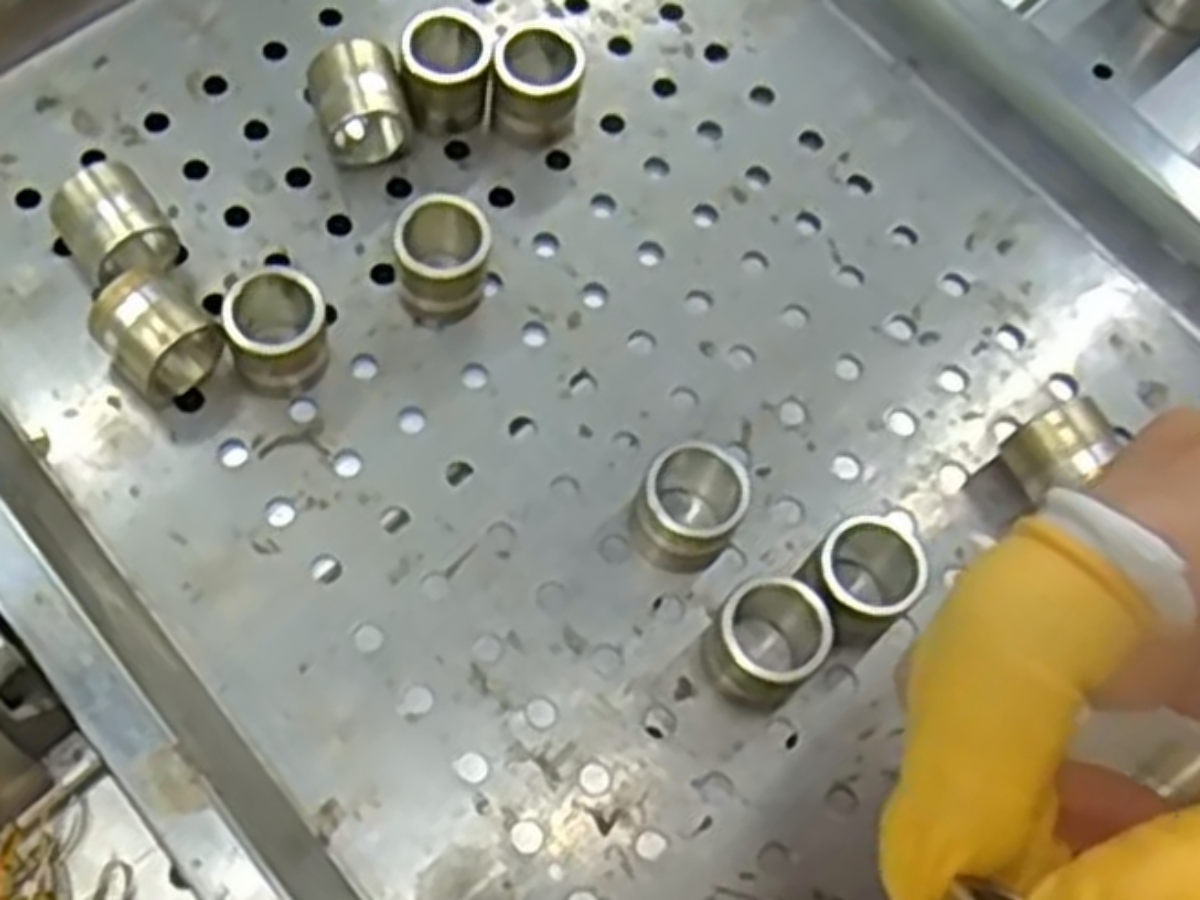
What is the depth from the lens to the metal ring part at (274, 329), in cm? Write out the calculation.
Edges: (274, 265), (274, 394)
Actual size across the view ~ 2.6 cm
Apparent size = 394 - 265 = 129 px
Focal length ~ 1360 px
Depth = focal length * actual size / apparent size = 1360 * 2.6 / 129 = 27.4 cm
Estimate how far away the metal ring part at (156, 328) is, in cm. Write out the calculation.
Edges: (110, 281), (200, 385)
Actual size across the view ~ 2.8 cm
Apparent size = sqrt((200 - 110)**2 + (385 - 281)**2) = 138 px
Depth = focal length * actual size / apparent size = 1360 * 2.8 / 138 = 27.6 cm
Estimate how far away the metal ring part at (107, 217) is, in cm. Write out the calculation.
Edges: (91, 162), (164, 272)
Actual size across the view ~ 2.8 cm
Apparent size = sqrt((164 - 91)**2 + (272 - 162)**2) = 132 px
Depth = focal length * actual size / apparent size = 1360 * 2.8 / 132 = 28.8 cm
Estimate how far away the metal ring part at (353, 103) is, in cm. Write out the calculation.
Edges: (341, 40), (374, 166)
Actual size across the view ~ 2.9 cm
Apparent size = sqrt((374 - 341)**2 + (166 - 40)**2) = 130 px
Depth = focal length * actual size / apparent size = 1360 * 2.9 / 130 = 30.3 cm
